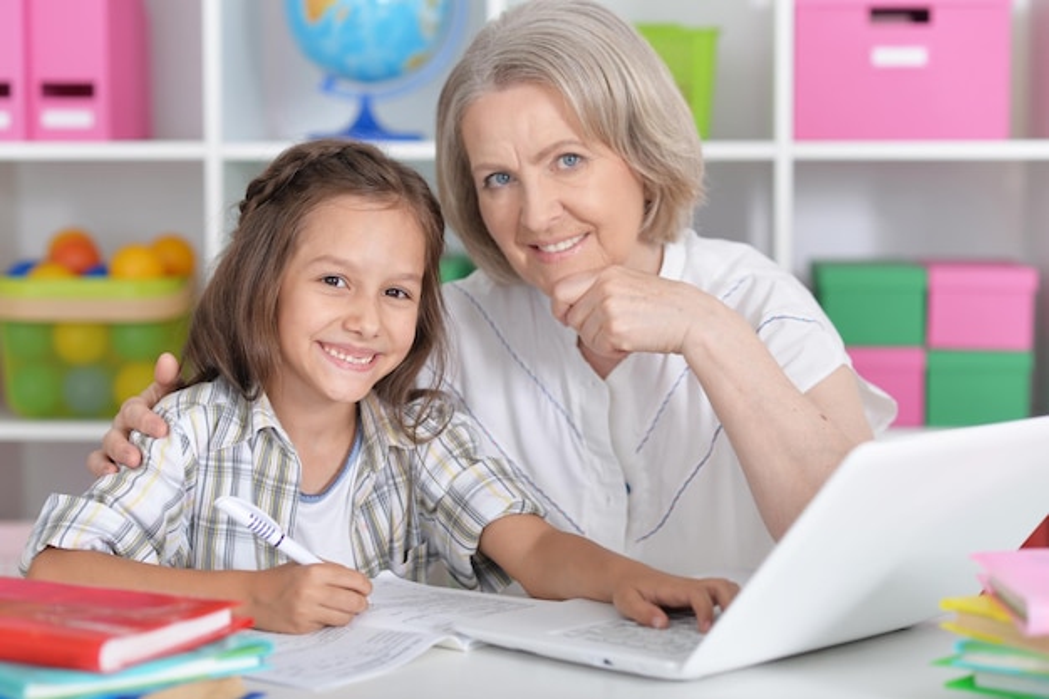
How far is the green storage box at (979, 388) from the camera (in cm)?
259.8
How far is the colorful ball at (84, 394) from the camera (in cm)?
274.0
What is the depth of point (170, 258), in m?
2.781
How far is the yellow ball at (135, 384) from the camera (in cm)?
271.5
